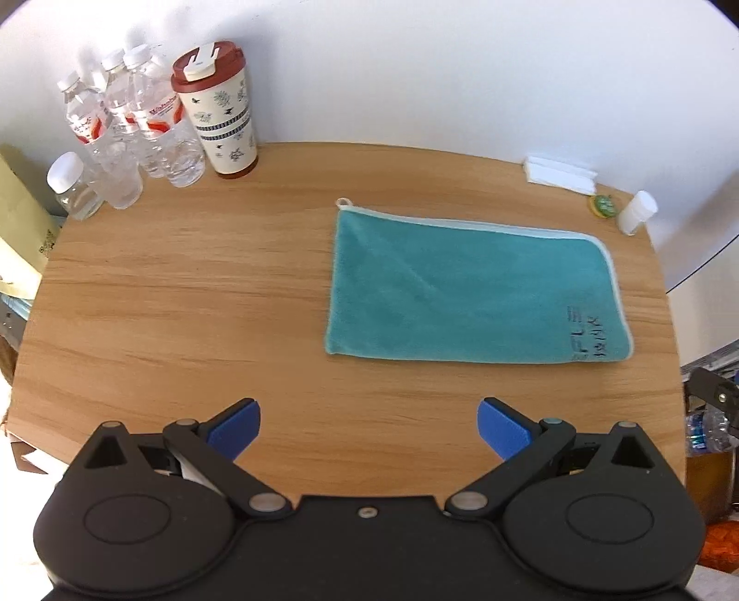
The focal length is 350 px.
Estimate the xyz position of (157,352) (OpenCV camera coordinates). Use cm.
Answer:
(-23.8, 4.0, 33.6)

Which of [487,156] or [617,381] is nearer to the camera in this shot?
[617,381]

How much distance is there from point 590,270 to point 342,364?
0.340 m

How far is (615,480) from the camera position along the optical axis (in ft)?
0.190

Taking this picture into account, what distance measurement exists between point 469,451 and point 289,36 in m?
0.507

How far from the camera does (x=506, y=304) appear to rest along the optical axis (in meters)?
0.367

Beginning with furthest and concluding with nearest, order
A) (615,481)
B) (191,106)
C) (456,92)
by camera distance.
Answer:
(456,92)
(191,106)
(615,481)

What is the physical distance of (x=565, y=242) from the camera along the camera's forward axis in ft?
1.316

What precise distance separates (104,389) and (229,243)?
237 mm

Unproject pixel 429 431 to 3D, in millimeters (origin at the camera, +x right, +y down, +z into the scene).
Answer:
(57, 109, 318)

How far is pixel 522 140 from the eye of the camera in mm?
441

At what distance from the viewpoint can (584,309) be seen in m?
0.374

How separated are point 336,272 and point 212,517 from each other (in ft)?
1.084

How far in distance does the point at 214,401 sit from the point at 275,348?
3.34 inches

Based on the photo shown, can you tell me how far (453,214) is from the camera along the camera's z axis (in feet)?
1.342

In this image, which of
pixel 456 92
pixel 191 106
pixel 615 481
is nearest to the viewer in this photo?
pixel 615 481

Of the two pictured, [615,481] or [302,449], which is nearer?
[615,481]

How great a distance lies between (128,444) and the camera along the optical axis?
0.073m

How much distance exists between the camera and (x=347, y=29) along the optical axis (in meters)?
0.304

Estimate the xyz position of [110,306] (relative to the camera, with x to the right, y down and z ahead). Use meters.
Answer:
(-0.332, -0.013, 0.353)

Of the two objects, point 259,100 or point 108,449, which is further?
point 259,100

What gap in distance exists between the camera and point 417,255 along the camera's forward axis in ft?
1.257

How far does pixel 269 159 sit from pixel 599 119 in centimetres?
48.6
